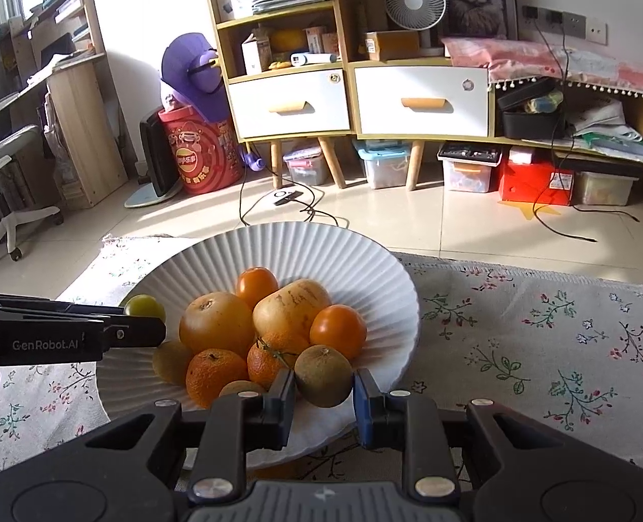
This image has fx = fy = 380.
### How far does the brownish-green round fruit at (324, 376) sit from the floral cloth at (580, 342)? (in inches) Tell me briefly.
It comes to 7.3 inches.

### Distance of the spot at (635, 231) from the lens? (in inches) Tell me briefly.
The camera is 30.9 inches from the spot at (635, 231).

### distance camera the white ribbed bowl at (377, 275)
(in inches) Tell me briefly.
I'd estimate 9.5 inches.

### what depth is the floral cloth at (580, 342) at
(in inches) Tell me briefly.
Roughly 8.0 inches.

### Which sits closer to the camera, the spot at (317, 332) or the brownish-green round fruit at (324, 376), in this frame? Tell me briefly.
the brownish-green round fruit at (324, 376)

